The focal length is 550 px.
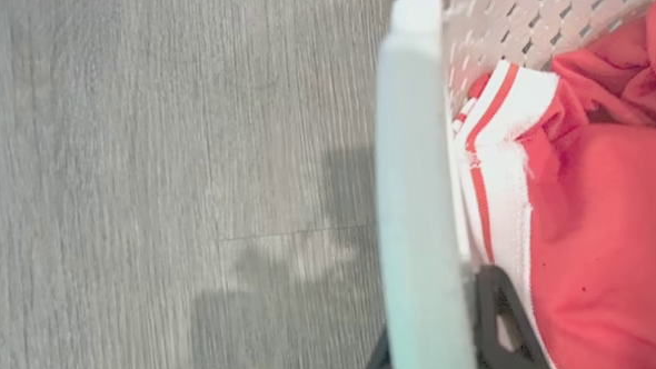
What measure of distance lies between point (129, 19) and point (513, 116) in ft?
0.780

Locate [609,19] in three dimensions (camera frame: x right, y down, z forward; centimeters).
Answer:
(9.4, -5.7, 17.0)

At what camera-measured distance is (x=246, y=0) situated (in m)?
0.324

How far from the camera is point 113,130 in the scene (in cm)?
32.5

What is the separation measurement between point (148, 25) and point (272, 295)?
0.160 meters

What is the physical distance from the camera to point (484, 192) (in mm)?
162

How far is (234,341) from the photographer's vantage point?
0.999ft

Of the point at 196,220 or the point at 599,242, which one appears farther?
the point at 196,220

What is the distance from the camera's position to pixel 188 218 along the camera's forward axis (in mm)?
315

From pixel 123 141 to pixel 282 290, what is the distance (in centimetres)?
11.5

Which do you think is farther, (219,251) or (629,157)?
(219,251)

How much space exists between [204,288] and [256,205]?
0.051 meters

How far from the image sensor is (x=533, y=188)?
6.50 inches

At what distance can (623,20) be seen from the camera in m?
0.173

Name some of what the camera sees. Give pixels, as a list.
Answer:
- strap (416,165)

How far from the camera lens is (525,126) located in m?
0.171

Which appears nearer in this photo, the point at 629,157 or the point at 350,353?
the point at 629,157

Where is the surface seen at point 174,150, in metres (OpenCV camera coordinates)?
(-0.078, -0.017, 0.320)
